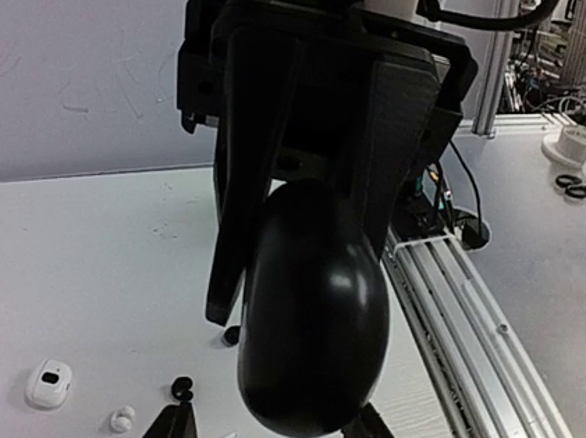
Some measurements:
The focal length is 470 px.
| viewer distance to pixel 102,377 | 457 millimetres. |
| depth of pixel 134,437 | 408 millimetres. |
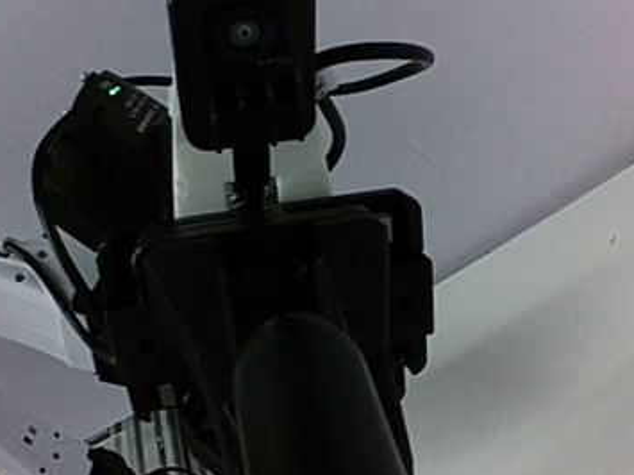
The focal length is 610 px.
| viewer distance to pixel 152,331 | 178 millimetres. |
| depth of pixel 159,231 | 176 millimetres. |
